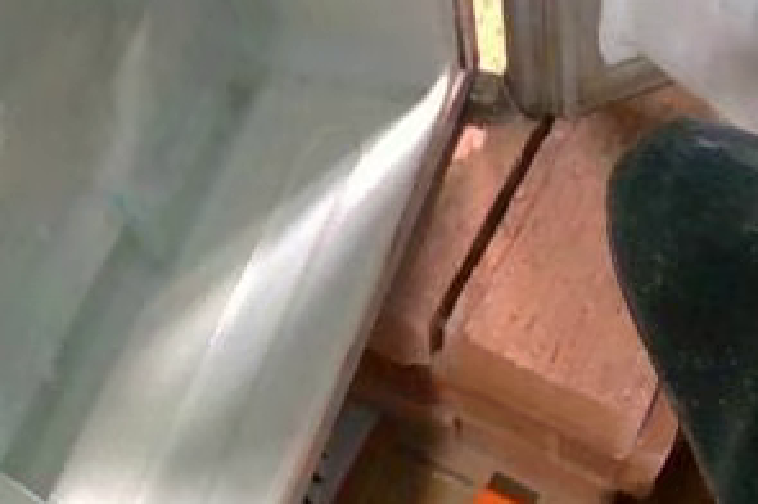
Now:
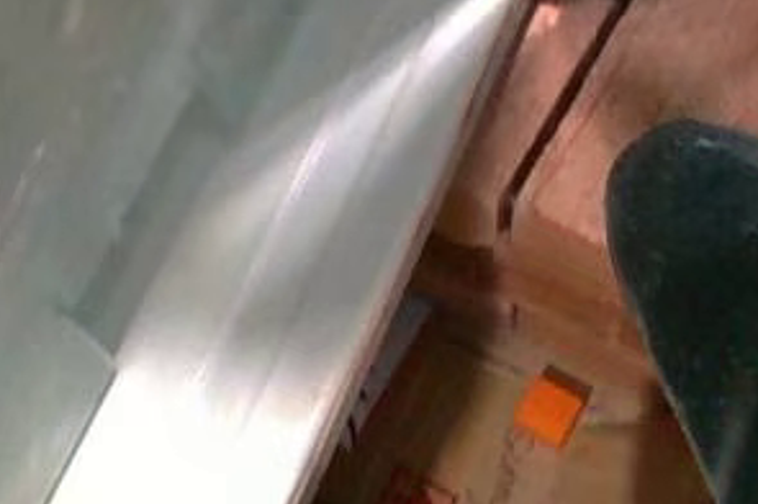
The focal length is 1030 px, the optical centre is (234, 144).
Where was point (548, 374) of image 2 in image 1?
[494, 482]
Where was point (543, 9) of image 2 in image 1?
[469, 131]
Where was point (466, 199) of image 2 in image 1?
[397, 323]
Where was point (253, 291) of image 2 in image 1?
[184, 428]
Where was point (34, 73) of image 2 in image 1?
out of view
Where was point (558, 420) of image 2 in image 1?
out of view
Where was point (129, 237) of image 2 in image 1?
[61, 378]
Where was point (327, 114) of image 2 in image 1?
[256, 246]
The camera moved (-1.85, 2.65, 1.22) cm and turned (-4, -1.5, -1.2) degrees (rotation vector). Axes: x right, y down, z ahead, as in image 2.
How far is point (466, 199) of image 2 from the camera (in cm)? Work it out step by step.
In image 1: (397, 323)
Lens distortion: small
Without the rotation = (397, 323) rotated by (4, 1.5, 1.2) degrees = (420, 254)
Shift in y = 254 - 199 = 55 px
Pixels from centre = 254 - 144 = 110 px
Depth = (focal length * move down - pixels from centre * move ahead) / shift = (1030 * 2.65 - 110 * 1.22) / 55 = (2729.5 - 134.2) / 55 = 2595.3 / 55 = 47.2 cm
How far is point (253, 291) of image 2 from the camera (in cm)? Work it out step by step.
In image 1: (184, 428)
Lens distortion: small
Without the rotation = (184, 428) rotated by (4, 1.5, 1.2) degrees = (207, 351)
Shift in y = 351 - 291 = 60 px
Pixels from centre = 351 - 144 = 207 px
Depth = (focal length * move down - pixels from centre * move ahead) / shift = (1030 * 2.65 - 207 * 1.22) / 60 = (2729.5 - 252.54) / 60 = 2476.96 / 60 = 41.3 cm
